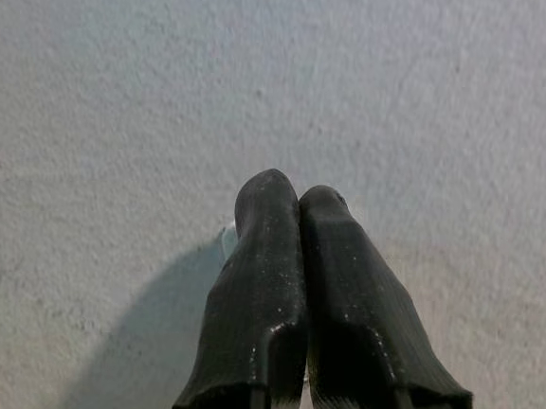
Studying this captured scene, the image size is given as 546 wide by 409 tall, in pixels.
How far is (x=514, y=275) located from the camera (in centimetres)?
10.7

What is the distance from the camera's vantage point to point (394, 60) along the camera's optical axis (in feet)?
0.37

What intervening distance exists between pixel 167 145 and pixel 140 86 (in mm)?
23

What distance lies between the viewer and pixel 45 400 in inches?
5.92

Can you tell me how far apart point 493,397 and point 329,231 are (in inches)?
3.11

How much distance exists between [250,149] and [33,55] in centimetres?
9.5

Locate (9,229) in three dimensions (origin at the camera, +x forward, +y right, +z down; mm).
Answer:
(149, -104, 10)

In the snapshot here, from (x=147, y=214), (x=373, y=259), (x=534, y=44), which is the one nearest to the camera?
(x=373, y=259)

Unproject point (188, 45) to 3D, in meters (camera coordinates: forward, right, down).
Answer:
(0.128, -0.029, -0.053)

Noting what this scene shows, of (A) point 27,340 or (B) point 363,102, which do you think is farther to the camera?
(A) point 27,340

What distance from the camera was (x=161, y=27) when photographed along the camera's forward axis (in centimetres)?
12.9

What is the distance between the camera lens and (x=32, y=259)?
0.15 metres

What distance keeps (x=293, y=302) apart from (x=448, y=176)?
0.07 metres

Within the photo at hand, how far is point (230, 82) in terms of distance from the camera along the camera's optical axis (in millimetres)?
125

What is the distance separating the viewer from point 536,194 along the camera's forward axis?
10.5cm

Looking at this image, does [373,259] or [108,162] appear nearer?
[373,259]

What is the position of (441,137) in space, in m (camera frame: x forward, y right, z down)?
(0.110, 0.048, -0.019)

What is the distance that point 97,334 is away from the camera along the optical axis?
0.470 feet

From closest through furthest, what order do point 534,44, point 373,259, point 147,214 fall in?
point 373,259 < point 534,44 < point 147,214

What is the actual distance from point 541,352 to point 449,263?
0.03 metres

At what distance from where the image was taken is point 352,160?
115 mm

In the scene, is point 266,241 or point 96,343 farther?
point 96,343

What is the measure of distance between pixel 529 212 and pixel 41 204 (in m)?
0.16
